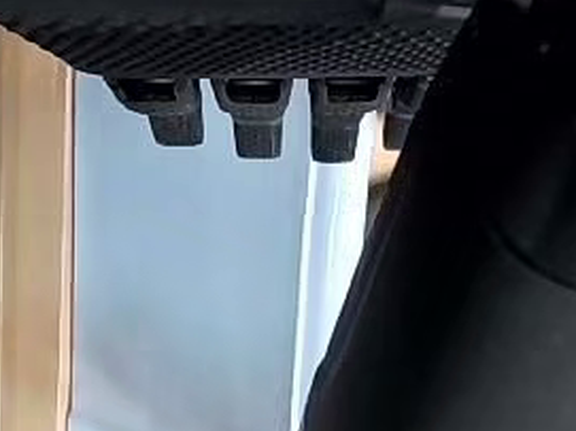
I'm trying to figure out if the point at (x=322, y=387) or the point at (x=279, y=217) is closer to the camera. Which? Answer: the point at (x=322, y=387)
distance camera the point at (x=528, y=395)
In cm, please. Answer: 6.4cm
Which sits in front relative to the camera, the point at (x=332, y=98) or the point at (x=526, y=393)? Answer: the point at (x=526, y=393)
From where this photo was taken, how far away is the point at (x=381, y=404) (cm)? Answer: 7.2cm
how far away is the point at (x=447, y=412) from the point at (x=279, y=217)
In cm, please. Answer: 28.2cm
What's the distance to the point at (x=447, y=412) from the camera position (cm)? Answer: 6.7cm
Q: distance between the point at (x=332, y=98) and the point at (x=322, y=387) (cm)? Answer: 8.4cm
